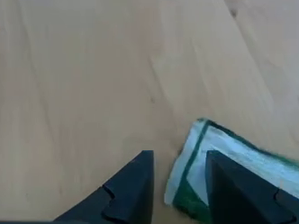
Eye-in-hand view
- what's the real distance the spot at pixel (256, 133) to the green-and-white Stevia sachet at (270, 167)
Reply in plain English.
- The Euclidean distance from the spot at pixel (256, 133) to the green-and-white Stevia sachet at (270, 167) measures 1.5 cm.
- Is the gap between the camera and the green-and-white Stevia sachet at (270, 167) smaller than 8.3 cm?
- No
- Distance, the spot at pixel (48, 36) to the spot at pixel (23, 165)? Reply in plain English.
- The distance of the spot at pixel (48, 36) from the spot at pixel (23, 165) is about 5.4 cm.
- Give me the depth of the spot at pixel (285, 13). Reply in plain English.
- Seen from the camera, the spot at pixel (285, 13) lies at a depth of 14.6 cm.
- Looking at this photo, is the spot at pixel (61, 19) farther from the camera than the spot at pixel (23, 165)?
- Yes
